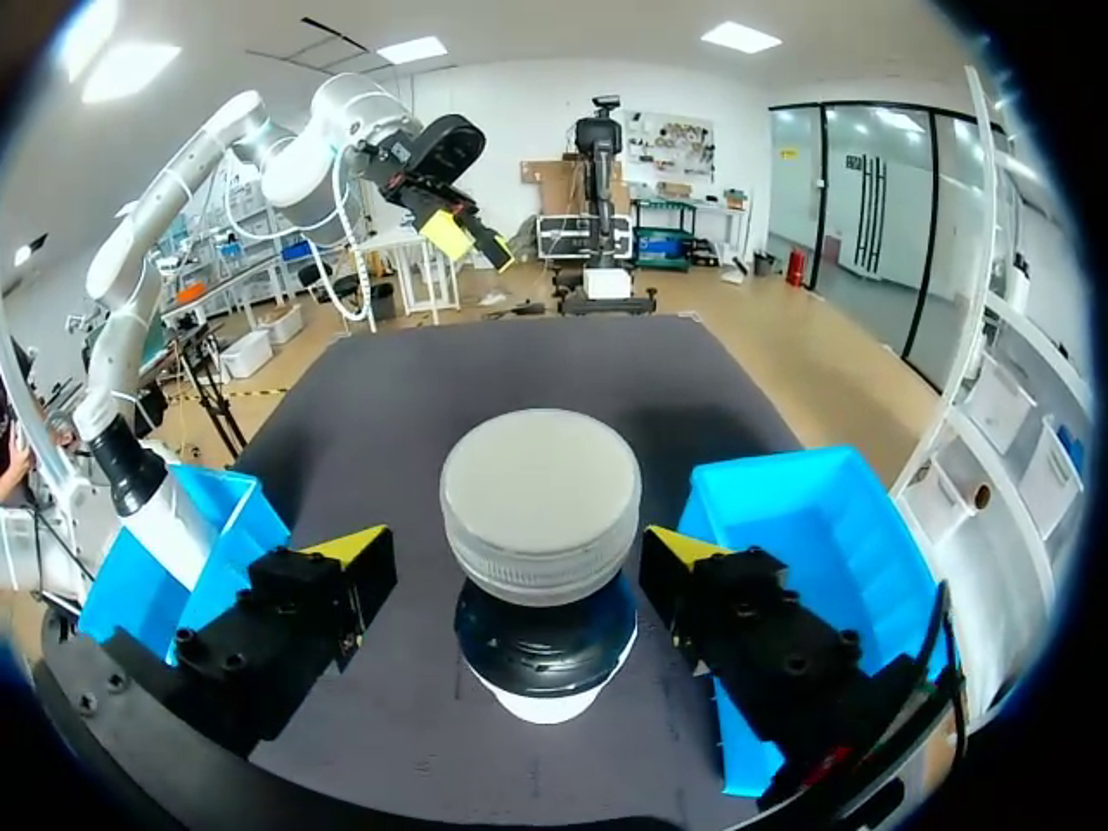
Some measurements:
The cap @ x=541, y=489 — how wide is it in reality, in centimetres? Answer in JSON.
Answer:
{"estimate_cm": 3.7}
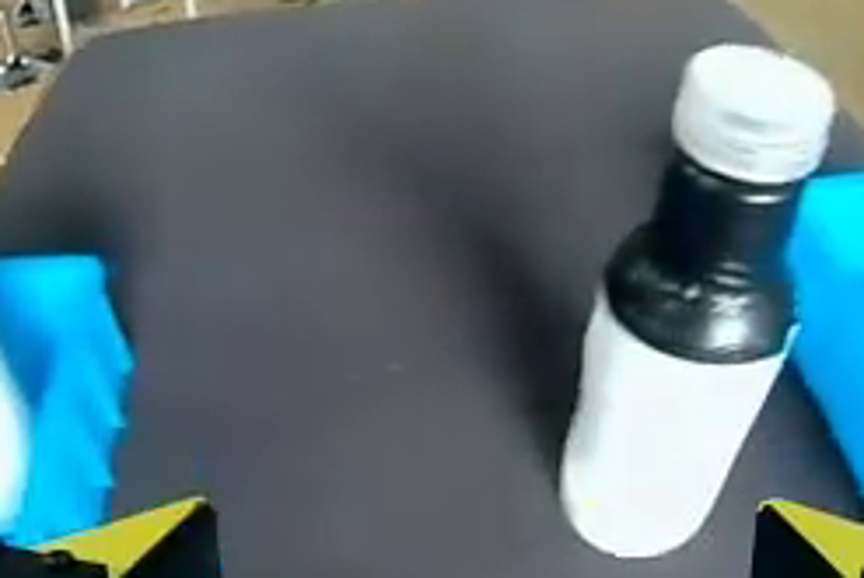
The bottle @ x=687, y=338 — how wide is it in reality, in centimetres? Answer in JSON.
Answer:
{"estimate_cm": 5.9}
